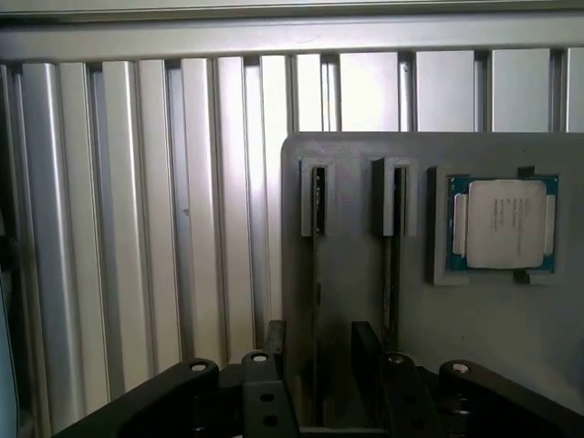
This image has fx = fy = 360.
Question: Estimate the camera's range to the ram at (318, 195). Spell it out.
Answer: six inches

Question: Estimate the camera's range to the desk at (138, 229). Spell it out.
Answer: seven inches

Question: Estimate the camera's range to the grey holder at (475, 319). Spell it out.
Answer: seven inches

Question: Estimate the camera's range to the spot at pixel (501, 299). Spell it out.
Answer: seven inches

